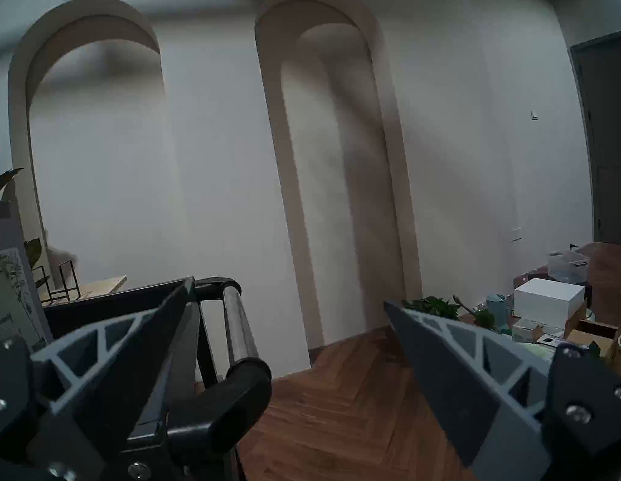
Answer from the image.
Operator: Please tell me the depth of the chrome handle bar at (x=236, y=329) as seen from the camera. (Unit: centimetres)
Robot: ~29 centimetres
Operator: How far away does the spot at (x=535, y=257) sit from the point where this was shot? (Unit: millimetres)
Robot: ~2584 millimetres
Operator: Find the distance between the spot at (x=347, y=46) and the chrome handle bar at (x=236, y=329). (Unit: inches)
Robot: ~80 inches
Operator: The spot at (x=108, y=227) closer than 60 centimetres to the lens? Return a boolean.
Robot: false
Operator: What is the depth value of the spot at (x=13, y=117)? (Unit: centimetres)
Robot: ~110 centimetres
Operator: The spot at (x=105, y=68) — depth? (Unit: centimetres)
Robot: ~134 centimetres
